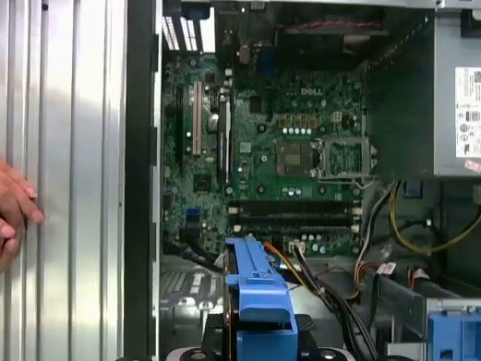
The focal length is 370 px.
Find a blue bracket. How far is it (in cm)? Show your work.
Pixel: (268, 347)
Edge pixels: (239, 324), (295, 319)
Apparent size = √((295 − 239)² + (324 − 319)²) = 56 px
Physical size ≈ 2.1 cm
Distance from the camera = focal length × physical size / apparent size = 370 × 2.1 / 56 = 13.9 cm
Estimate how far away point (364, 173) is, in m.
0.43
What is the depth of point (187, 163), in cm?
44.5
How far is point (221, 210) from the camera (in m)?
0.45
